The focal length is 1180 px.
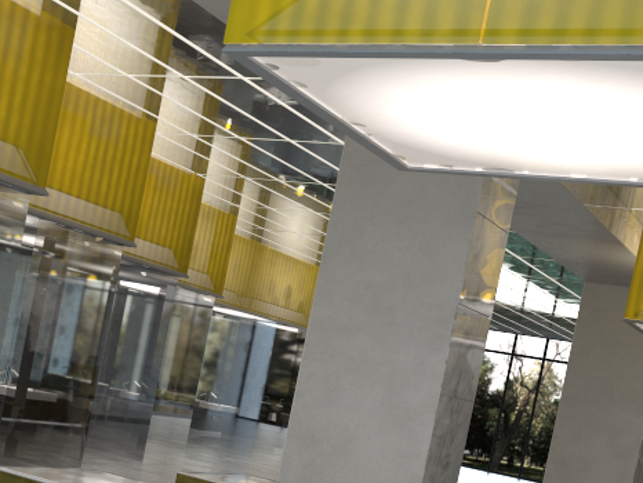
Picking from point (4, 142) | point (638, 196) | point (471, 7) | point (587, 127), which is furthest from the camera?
point (638, 196)

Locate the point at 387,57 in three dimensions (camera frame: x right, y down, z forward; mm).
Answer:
(337, -1041, 7301)

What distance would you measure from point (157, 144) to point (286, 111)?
183 inches

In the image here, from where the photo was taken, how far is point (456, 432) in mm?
14366

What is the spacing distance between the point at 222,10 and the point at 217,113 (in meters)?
7.10

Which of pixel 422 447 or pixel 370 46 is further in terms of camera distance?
pixel 422 447

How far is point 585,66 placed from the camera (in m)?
7.13

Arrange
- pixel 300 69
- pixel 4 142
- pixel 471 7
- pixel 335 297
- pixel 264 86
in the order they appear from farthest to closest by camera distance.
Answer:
pixel 264 86 → pixel 335 297 → pixel 4 142 → pixel 300 69 → pixel 471 7

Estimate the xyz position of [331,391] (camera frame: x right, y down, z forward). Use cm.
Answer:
(11, 171, 1403)

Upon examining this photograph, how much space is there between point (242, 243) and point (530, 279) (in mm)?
7326

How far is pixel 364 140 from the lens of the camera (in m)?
9.68

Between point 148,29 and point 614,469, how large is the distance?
1614 centimetres

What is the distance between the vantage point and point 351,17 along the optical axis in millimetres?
7328

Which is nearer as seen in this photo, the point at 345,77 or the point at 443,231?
the point at 345,77

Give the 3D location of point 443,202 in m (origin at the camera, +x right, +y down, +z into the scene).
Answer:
(1.26, -0.40, 13.98)

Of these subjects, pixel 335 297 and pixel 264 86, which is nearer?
pixel 335 297

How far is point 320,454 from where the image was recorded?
13936 mm

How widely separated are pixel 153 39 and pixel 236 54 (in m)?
7.06

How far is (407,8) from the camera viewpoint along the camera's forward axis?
7213 millimetres

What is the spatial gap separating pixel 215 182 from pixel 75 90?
7871 mm

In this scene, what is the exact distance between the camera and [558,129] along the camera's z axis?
862 centimetres

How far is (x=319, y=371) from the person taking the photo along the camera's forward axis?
14.1 meters

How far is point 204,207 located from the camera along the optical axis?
28020 millimetres
